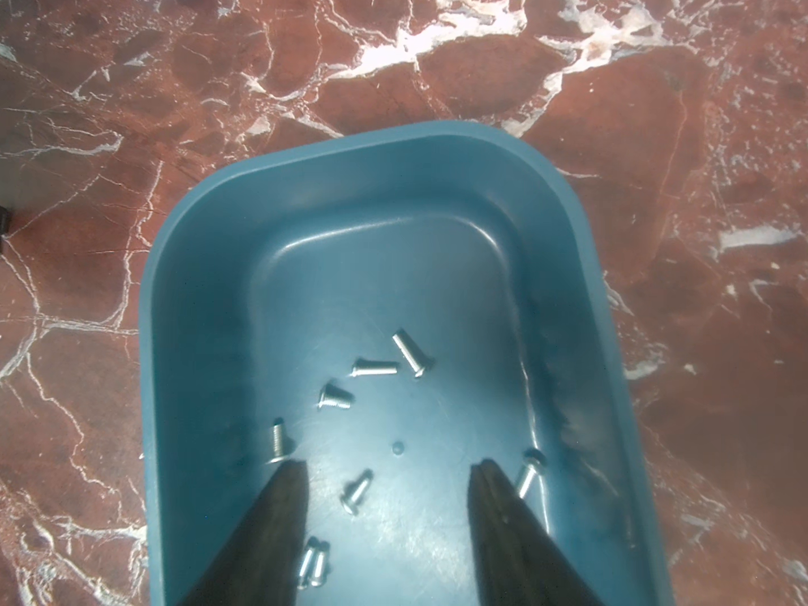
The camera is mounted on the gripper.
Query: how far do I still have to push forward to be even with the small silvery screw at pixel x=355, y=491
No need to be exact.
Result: 6 centimeters
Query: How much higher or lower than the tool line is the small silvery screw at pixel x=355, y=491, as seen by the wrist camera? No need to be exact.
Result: down: 9 centimeters
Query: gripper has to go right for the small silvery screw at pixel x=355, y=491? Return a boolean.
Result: false
